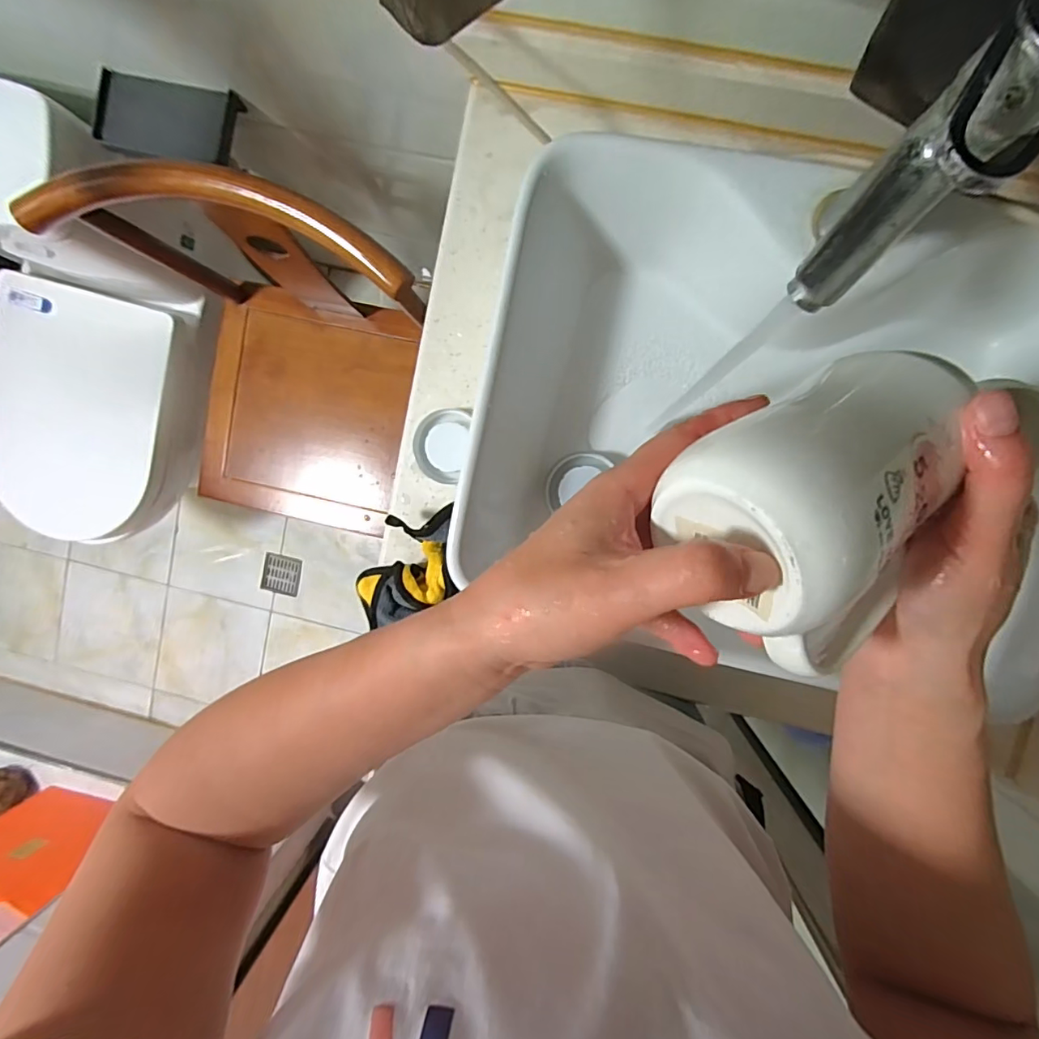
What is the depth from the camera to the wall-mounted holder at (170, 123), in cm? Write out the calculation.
Opposite edges: (95, 107), (234, 132)
Actual size across the line of sight ≈ 17.7 cm
Apparent size = √((234 - 95)² + (132 - 107)²) = 141 px
Focal length ≈ 520 px
Depth = focal length × actual size / apparent size = 520 × 17.7 / 141 = 65.3 cm
